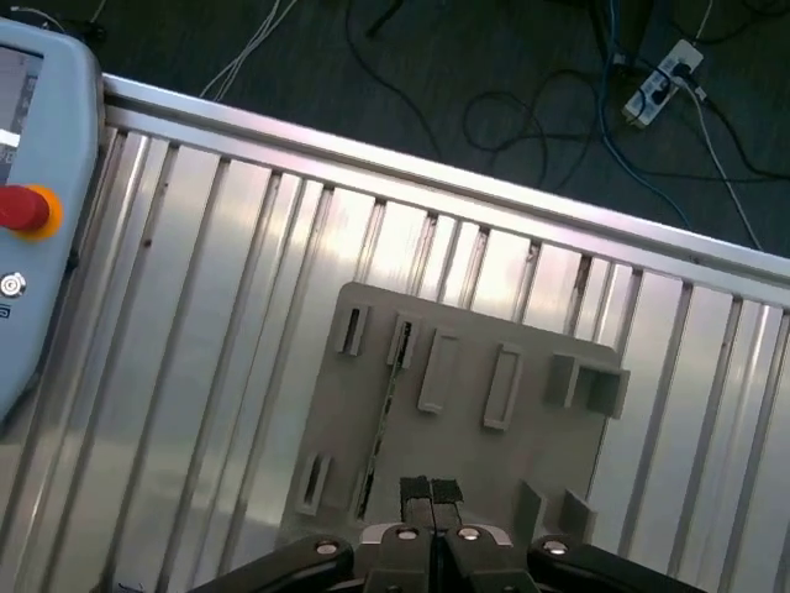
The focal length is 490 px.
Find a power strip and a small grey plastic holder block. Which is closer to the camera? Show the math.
Power strip: pixel (640, 114), depth: about 119.6 cm
Small grey plastic holder block: pixel (464, 413), depth: about 34.8 cm
Comparison: 34.8 < 119.6
Closer: small grey plastic holder block
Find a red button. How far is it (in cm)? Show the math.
Position in the image: (22, 206)
Opposite edges: (25, 188), (25, 231)
Apparent span = 231 - 188 = 43 px
Real span: about 2.7 cm
Distance = focal length * real span / apparent span = 490 * 2.7 / 43 = 30.8 cm
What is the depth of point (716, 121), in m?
1.218
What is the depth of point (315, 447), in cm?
34.6
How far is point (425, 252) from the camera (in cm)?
36.9
